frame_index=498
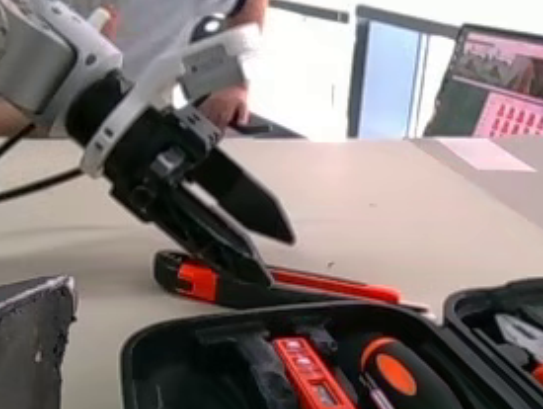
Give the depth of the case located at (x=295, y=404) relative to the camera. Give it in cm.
29.7
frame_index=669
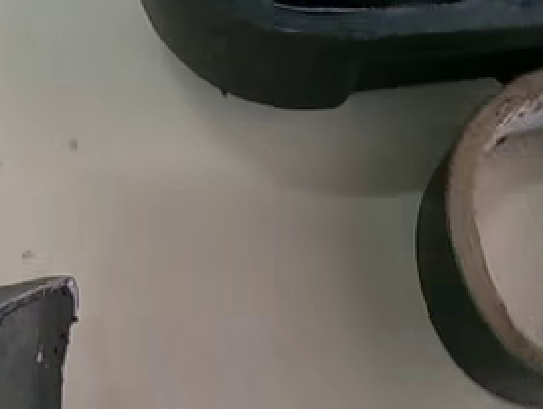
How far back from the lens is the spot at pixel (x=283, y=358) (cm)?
11.6
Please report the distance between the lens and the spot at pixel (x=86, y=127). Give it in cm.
12.8
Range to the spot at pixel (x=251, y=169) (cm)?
12.8
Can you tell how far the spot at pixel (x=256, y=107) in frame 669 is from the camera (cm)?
13.2
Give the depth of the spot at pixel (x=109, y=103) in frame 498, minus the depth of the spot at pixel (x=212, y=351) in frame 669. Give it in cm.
30.0
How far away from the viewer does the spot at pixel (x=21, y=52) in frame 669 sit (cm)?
13.2
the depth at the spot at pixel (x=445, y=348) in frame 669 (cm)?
12.0
